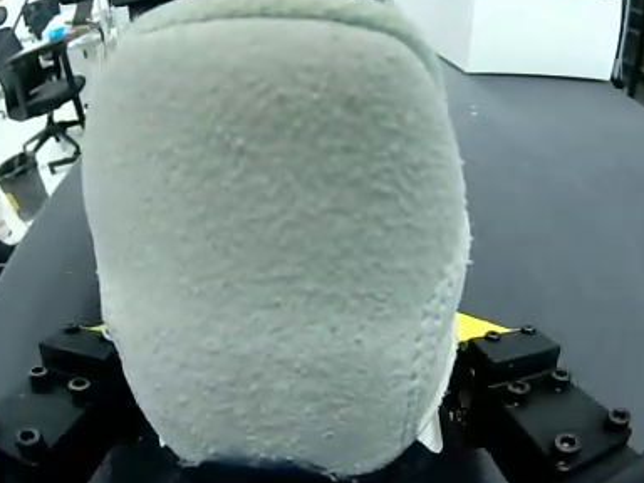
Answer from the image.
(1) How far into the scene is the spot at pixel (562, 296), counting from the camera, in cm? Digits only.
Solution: 13.9
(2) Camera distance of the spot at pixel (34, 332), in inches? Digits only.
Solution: 5.0
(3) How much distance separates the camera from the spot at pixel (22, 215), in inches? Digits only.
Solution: 51.3
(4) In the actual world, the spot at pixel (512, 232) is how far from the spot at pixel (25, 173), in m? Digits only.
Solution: 1.836
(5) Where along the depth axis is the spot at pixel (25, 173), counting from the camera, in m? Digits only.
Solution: 1.216
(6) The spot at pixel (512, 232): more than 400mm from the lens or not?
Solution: No
